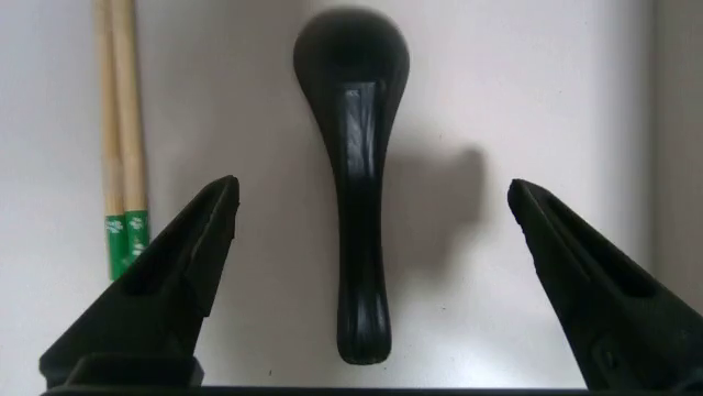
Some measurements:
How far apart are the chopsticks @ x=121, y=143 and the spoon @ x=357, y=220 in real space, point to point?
104 mm
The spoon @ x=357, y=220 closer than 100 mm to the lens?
nope
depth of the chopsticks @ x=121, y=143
152 mm
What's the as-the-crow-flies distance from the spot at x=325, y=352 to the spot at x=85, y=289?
106 mm
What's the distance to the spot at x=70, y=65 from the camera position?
157 mm
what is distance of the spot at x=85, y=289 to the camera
153 mm
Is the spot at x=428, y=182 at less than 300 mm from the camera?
yep
